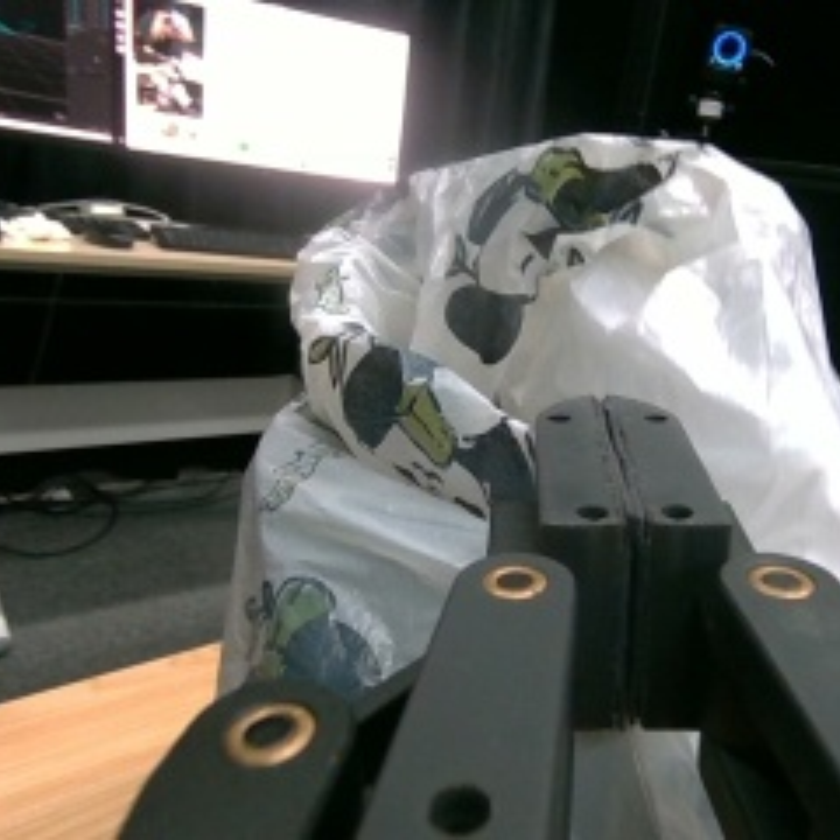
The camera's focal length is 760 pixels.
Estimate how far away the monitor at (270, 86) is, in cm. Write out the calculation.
Physical size ~ 56.8 cm
Endpoints: (124, 67), (405, 104)
Apparent size = sqrt((405 - 124)**2 + (104 - 67)**2) = 283 px
Distance from the camera = focal length * physical size / apparent size = 760 * 56.8 / 283 = 152.5 cm
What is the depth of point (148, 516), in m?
1.86
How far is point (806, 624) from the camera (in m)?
0.07
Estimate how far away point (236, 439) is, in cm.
209.4
